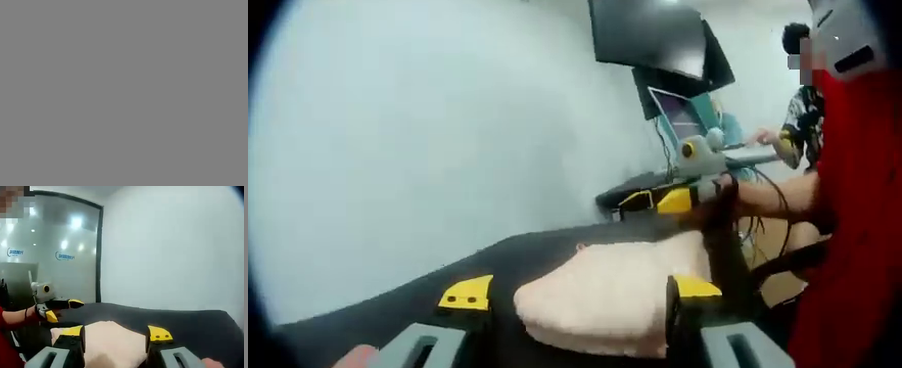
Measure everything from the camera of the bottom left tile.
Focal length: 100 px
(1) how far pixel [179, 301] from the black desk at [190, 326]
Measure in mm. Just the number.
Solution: 315
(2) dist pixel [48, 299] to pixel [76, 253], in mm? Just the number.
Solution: 954
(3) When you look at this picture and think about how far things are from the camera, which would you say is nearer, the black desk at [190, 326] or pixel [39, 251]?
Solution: black desk at [190, 326]
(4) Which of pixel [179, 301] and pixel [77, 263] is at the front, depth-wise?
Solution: pixel [179, 301]
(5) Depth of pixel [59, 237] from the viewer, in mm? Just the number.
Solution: 924
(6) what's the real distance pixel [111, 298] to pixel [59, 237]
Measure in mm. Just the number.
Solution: 977
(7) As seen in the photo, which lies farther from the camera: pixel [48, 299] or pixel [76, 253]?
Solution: pixel [76, 253]
